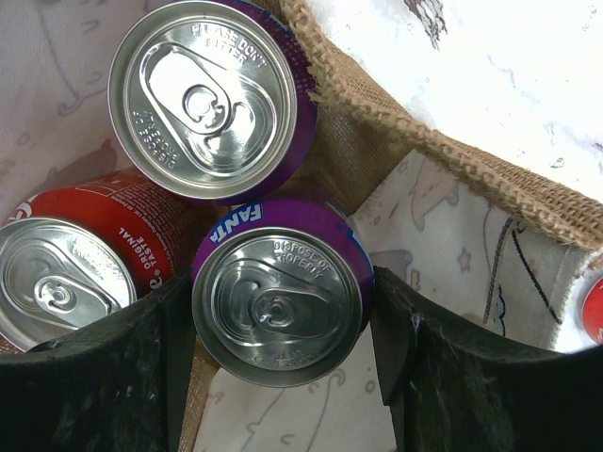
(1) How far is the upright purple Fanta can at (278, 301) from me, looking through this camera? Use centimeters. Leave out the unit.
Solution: 11
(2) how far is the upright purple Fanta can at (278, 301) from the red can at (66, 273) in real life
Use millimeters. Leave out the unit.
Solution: 69
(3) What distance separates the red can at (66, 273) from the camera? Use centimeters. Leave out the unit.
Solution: 12
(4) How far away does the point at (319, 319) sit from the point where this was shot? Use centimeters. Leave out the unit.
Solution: 11
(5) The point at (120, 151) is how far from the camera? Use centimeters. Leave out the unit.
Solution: 19
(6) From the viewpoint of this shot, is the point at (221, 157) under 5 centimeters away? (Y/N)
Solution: N
